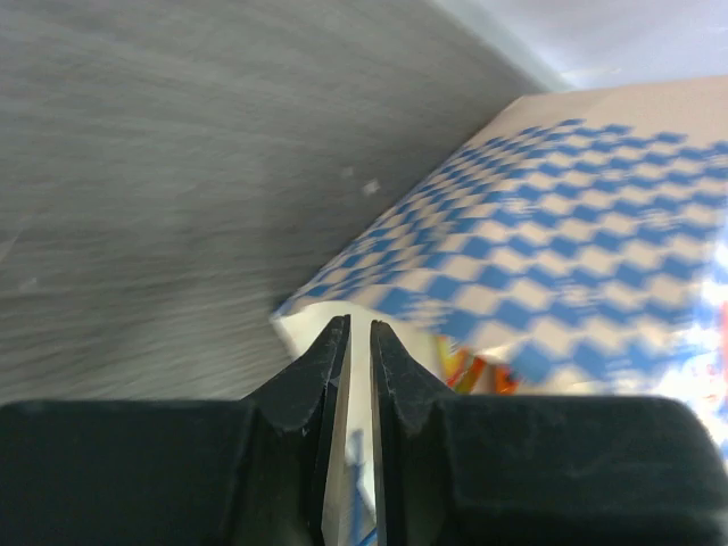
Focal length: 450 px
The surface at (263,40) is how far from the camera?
about 164 mm
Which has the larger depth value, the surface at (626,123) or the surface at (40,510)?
the surface at (626,123)
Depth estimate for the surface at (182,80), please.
about 144 mm
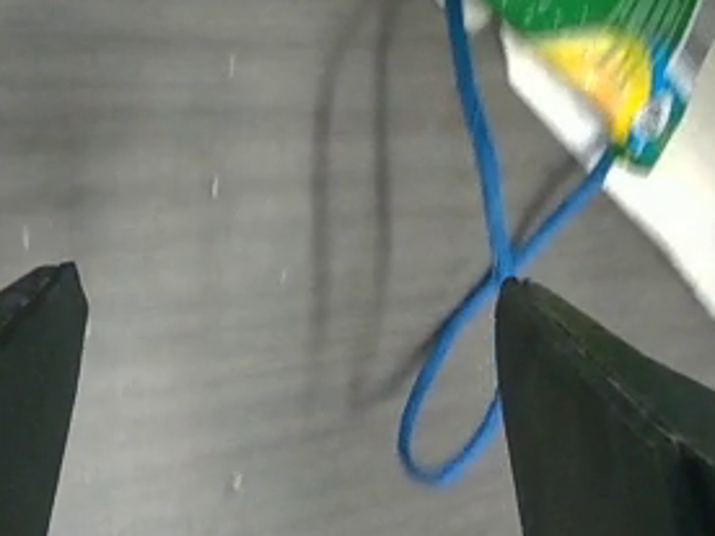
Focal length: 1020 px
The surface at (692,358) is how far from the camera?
about 319 mm
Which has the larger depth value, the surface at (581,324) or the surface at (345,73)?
the surface at (345,73)
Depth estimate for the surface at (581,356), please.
about 111 mm
